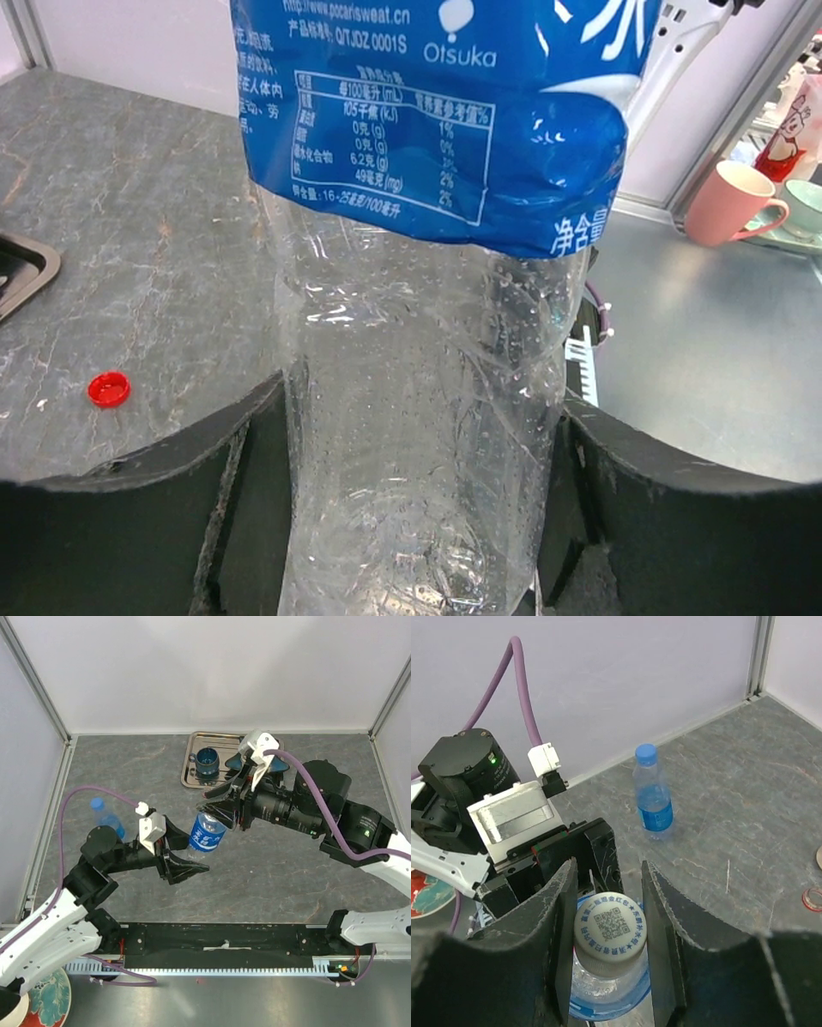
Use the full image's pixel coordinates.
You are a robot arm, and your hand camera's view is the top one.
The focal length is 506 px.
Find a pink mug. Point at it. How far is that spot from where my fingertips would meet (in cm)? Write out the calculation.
Where the fingertips would meet: pixel (412, 373), depth ≈ 14.9 cm
Pink mug: pixel (730, 203), depth ≈ 68.9 cm
Forward = object depth - fingertip depth = 68.9 - 14.9 = 54.0 cm
Right of the fingertips ≈ 43.3 cm
Down from the fingertips ≈ -16.6 cm
Straight-line distance = √(forward² + right² + down²) = √(54.0² + 43.3² + (-16.6)²) = 71.2 cm
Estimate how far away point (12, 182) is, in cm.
56.7
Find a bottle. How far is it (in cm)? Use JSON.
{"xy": [424, 385], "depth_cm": 10.0}
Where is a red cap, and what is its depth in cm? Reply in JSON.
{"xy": [108, 388], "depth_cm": 42.2}
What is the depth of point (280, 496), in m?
0.116
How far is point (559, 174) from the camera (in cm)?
6.8
